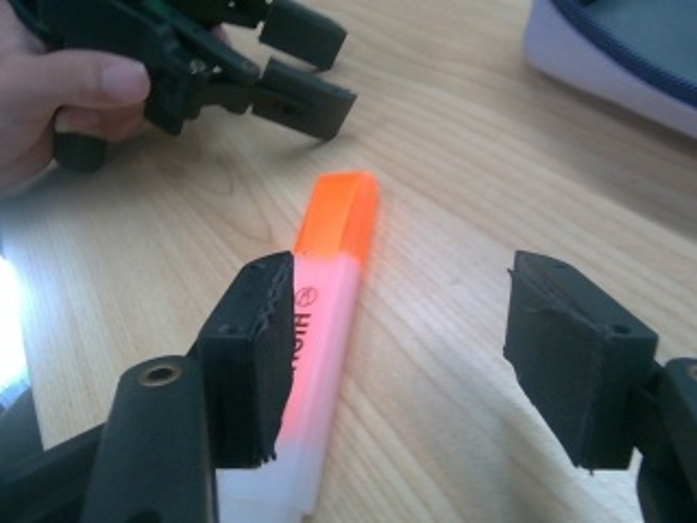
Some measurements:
**Roughly how far is pixel (227, 500) from pixel (356, 341) in the actual scene? Reply in plain English.**
Around 5.6 cm, point to point.

**Roughly how far is pixel (160, 264) from pixel (184, 343) in the actual scene? Reply in plain English.**
Around 4.3 cm, point to point.

**Roughly how far is pixel (123, 171) from pixel (467, 77) in the actual scene? Reply in plain English.**
Around 17.8 cm, point to point.

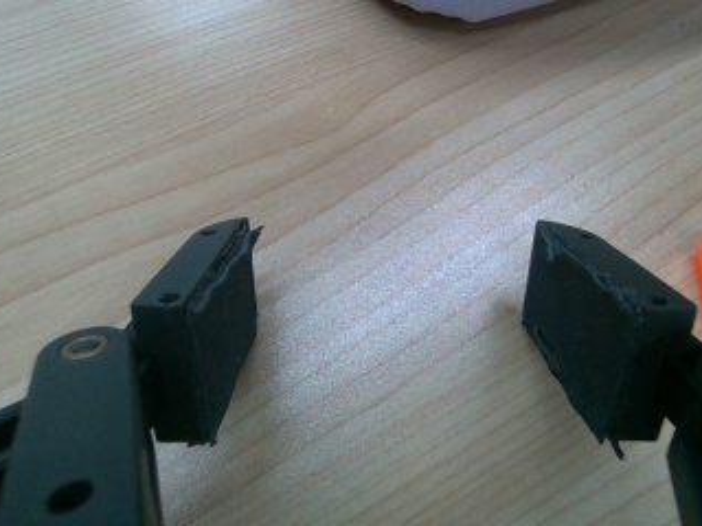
**Roughly how far is pixel (363, 231) from pixel (597, 88) in the actual scene? Reply in plain English.**
Around 8.6 cm, point to point.

**Roughly how far is pixel (437, 101) from pixel (360, 239) in the actual scene? Reply in plain English.**
Around 5.1 cm, point to point.

**Roughly how far is pixel (643, 375) from pixel (564, 191) in the actual scene? Reply in plain English.**
Around 6.9 cm, point to point.

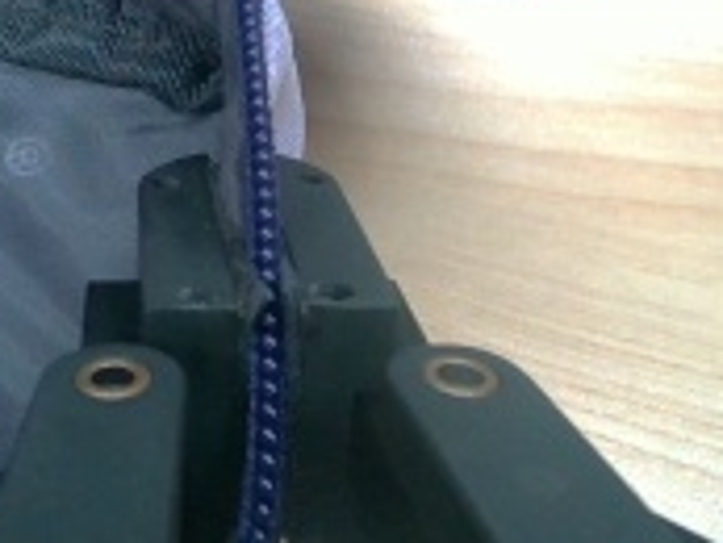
**Roughly how far is pixel (156, 294) from pixel (378, 43) in the actual scene? Reply in plain English.**
Around 14.5 cm, point to point.

**Roughly how far is pixel (148, 327) from pixel (177, 440) in the actual scene? Reply in plain English.**
Around 1.4 cm, point to point.

**Roughly how far is pixel (219, 223) from pixel (415, 511) in the actual scene? Reply in plain English.**
Around 3.4 cm, point to point.

